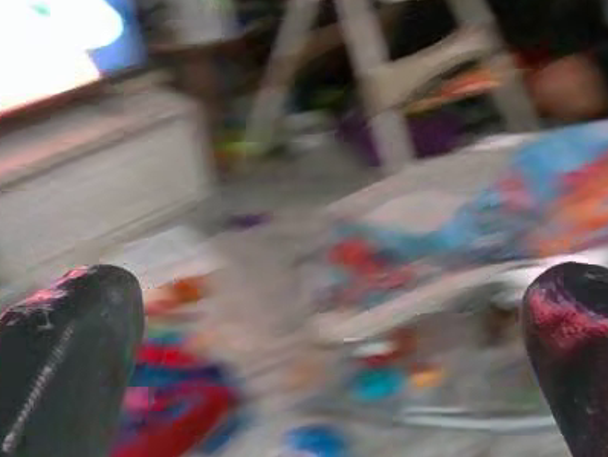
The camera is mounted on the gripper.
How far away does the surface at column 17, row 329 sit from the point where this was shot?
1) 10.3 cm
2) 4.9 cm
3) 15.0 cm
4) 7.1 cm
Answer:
4)
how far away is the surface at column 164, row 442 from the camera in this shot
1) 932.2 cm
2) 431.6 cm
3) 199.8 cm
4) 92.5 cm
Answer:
4)
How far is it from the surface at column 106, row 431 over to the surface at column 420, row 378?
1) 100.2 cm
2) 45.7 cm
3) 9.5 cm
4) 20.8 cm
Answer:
1)
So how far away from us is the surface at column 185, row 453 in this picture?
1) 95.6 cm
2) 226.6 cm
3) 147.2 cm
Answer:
1)
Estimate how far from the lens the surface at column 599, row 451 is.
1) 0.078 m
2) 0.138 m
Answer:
1)
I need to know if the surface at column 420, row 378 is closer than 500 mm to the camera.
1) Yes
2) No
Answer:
2)
